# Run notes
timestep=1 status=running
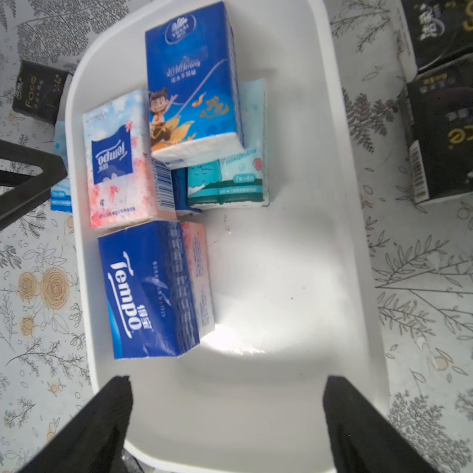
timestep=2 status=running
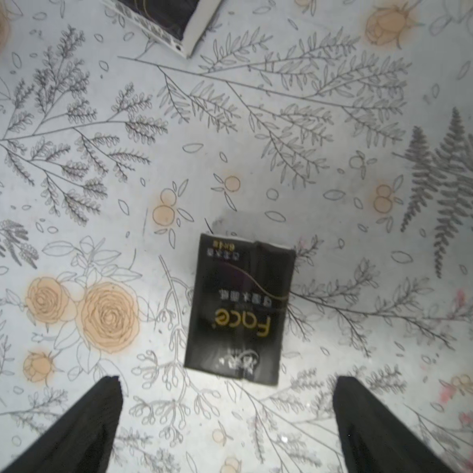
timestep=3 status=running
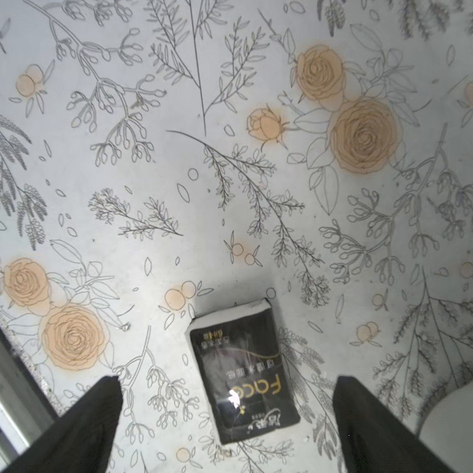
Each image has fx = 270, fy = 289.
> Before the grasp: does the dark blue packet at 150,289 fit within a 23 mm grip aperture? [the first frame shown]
No
